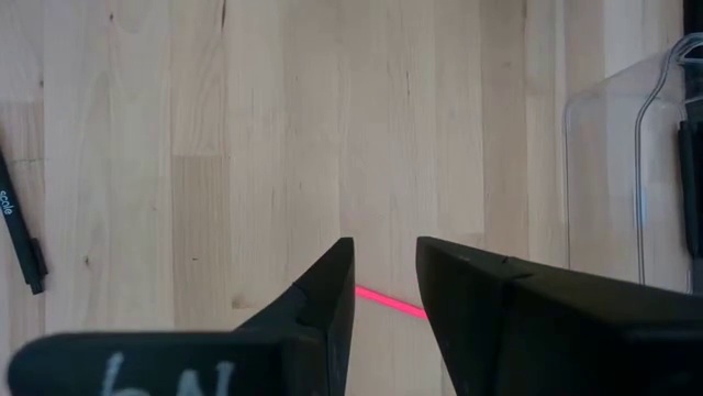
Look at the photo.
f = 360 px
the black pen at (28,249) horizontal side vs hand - Left.
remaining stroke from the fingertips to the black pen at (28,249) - 14.7 centimetres.
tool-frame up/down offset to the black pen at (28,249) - Down: 7.8 centimetres.
